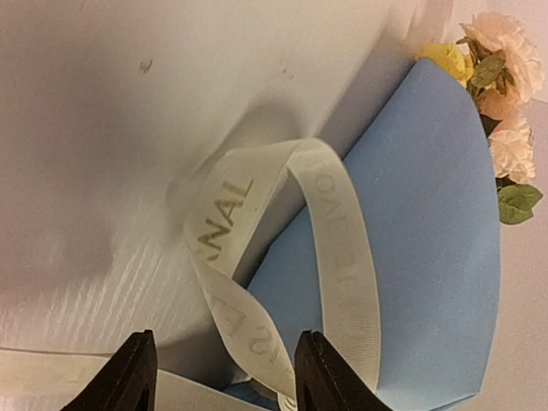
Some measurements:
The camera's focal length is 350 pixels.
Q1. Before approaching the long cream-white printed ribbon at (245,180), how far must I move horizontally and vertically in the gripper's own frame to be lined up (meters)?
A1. It's 0.005 meters to the right and 0.030 meters up.

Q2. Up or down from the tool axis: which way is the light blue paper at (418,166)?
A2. In the gripper's own frame, pointing straight at the light blue paper at (418,166) requires the gripper to move up.

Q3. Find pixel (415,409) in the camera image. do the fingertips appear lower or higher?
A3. In the camera image, the fingertips appear higher than pixel (415,409).

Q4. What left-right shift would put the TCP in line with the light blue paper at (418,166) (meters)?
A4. Probably 0.091 meters to the right.

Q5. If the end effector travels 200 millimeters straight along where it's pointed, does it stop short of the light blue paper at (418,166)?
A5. no

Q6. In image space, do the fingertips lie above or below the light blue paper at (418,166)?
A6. In the frame, the fingertips are below the light blue paper at (418,166).

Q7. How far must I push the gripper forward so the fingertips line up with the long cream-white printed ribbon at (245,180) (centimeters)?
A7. 4.9 centimeters.

